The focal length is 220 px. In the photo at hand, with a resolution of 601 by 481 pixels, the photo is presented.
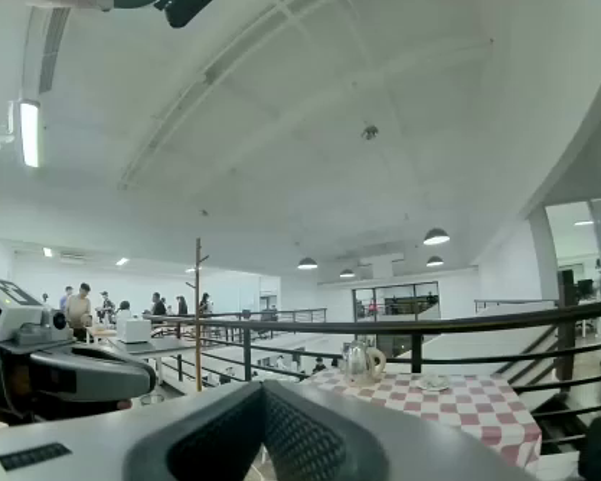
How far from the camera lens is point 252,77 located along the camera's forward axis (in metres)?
2.36

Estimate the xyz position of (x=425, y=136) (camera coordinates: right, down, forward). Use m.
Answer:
(2.064, -1.739, 3.313)

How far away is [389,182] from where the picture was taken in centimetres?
449.1

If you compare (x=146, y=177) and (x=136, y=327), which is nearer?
(x=136, y=327)

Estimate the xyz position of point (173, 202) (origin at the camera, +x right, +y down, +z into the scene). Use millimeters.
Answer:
(-2710, -912, 4241)

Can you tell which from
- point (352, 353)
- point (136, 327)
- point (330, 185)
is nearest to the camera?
point (352, 353)

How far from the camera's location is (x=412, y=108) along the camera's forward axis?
9.388 feet

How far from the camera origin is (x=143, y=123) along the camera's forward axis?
232.5 centimetres

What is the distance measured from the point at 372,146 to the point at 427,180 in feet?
5.42

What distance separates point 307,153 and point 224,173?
5.144 ft

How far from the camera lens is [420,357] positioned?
3.713 feet

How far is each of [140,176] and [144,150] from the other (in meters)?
0.85

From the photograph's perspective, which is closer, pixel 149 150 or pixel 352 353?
pixel 352 353

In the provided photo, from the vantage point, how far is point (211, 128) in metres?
2.96

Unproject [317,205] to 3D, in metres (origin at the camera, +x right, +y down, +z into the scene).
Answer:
(0.417, -0.845, 5.254)

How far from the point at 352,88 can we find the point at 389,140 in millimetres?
1201

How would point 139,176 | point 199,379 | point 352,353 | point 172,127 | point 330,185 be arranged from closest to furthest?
point 352,353 → point 199,379 → point 172,127 → point 139,176 → point 330,185

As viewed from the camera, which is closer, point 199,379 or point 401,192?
point 199,379

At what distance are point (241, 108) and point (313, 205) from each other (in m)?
2.88

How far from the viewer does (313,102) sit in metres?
2.82

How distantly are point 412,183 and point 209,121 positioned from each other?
402.7 centimetres

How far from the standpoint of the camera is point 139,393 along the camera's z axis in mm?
113

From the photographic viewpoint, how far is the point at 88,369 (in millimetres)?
93
